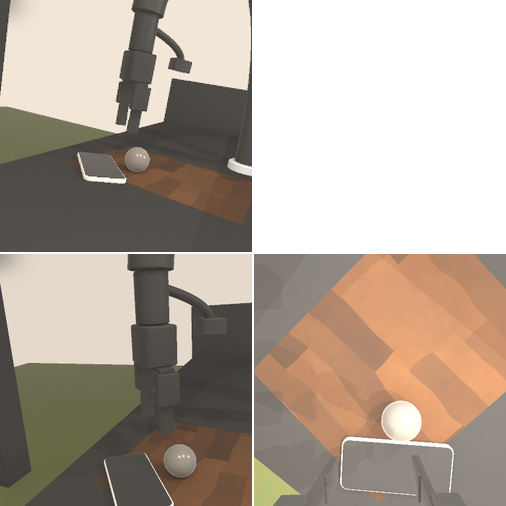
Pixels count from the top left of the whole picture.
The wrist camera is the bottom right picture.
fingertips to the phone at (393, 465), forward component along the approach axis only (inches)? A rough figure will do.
3 inches
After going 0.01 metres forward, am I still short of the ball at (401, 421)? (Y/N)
Y
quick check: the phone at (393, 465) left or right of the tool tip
Right
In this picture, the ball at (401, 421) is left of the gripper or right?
Right
